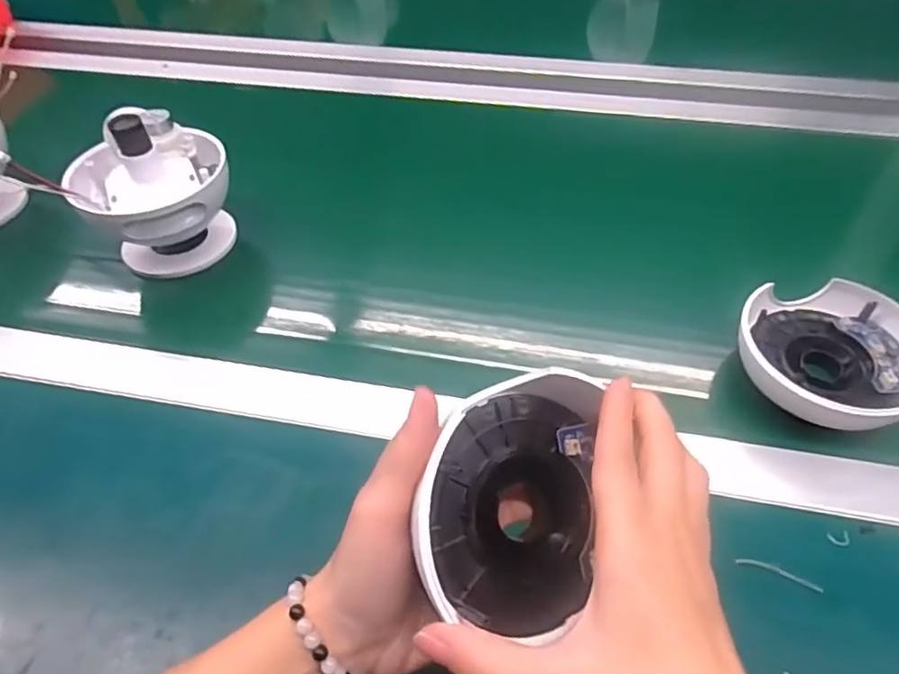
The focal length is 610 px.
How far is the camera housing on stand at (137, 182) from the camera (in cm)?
49.5
